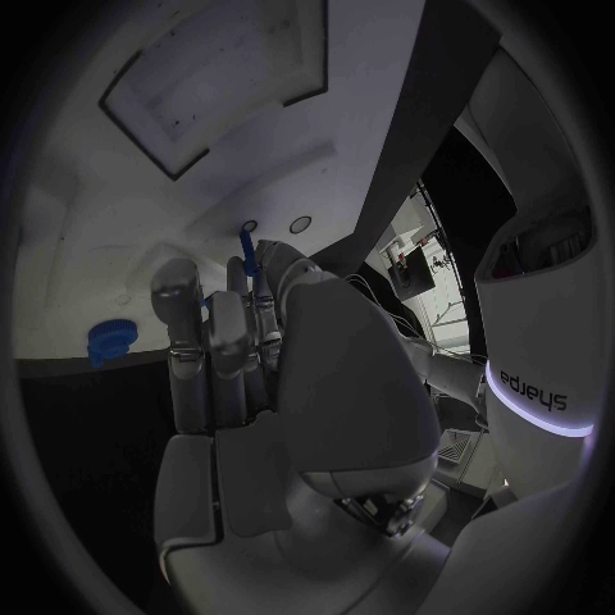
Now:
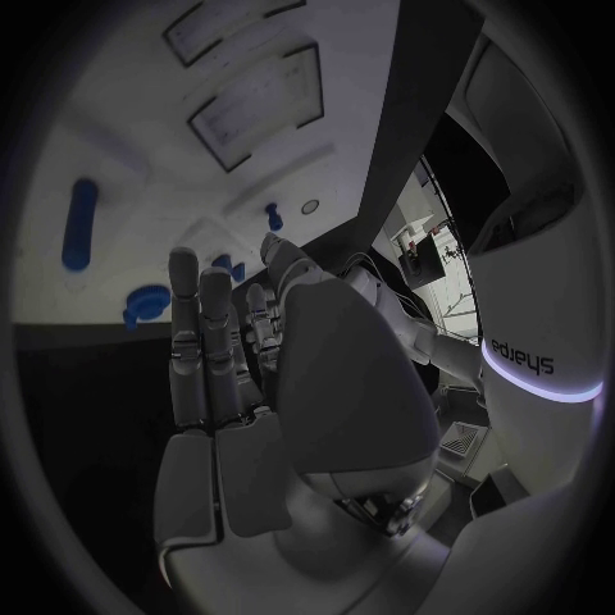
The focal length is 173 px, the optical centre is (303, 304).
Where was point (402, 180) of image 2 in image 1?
[405, 193]
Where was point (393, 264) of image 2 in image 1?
[383, 276]
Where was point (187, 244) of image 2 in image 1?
[148, 272]
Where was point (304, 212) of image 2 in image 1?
[292, 230]
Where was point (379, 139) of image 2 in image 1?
[388, 142]
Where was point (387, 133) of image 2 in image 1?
[397, 136]
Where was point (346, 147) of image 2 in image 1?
[349, 149]
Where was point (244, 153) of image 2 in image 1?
[198, 147]
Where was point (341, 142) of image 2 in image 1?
[343, 142]
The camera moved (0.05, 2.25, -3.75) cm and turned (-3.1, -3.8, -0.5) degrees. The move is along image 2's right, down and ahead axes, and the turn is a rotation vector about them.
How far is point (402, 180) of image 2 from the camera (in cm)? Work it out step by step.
Same point in image 1: (405, 193)
Lens distortion: too large to triangulate
Depth ≈ 23.1 cm
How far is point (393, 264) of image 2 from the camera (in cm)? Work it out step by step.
Same point in image 1: (383, 276)
Lens distortion: too large to triangulate
Depth ≈ 149.9 cm
